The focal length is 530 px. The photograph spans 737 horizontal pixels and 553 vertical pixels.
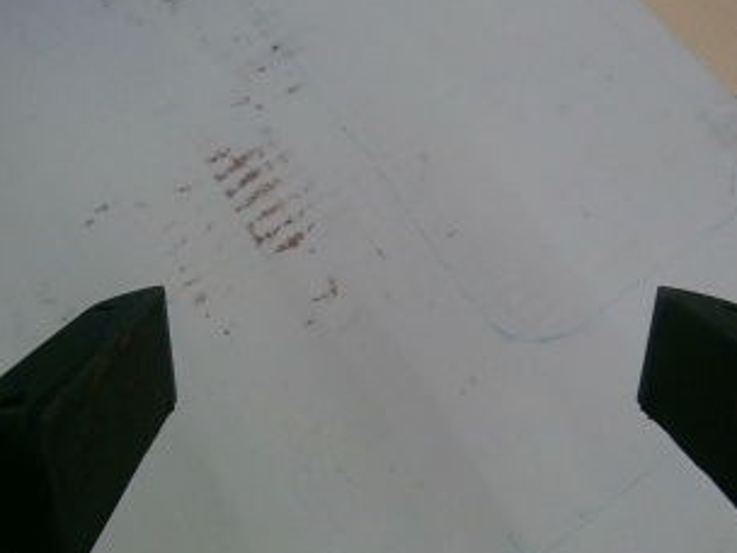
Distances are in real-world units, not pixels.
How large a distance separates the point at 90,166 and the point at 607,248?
0.936 feet

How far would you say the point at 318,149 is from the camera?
29.5 cm

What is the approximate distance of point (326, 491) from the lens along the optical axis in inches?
9.59

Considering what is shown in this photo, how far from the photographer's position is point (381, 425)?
0.253 meters

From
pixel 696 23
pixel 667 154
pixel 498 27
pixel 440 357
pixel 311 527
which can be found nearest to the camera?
pixel 311 527

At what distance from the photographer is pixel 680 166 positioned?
299 millimetres

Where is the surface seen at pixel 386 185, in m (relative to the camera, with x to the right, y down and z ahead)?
(0.010, -0.050, 0.290)

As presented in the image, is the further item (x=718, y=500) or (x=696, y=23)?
(x=696, y=23)

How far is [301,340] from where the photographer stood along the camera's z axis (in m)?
0.264

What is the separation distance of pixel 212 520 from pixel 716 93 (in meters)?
0.362

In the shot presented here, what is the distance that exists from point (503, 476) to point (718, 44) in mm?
309

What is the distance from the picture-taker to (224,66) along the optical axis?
309 mm

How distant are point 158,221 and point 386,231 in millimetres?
122

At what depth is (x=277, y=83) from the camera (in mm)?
307

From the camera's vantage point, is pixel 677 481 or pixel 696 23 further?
pixel 696 23

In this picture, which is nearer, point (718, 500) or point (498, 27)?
point (718, 500)

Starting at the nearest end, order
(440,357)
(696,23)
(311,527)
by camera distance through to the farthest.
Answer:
(311,527), (440,357), (696,23)

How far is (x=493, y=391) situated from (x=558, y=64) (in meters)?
0.199

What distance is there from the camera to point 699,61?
0.322 m

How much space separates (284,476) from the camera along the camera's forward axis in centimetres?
24.5

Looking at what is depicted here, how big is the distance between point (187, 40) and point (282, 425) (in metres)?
0.233

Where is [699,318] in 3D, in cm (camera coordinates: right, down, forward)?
(5.2, 0.7, 8.4)

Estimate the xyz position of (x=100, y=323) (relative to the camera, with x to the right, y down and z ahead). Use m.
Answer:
(-0.040, 0.007, 0.078)
